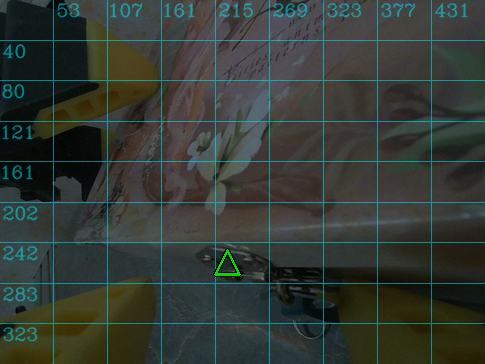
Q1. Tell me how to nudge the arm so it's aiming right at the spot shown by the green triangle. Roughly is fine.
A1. 0 in to the left, 1 in up

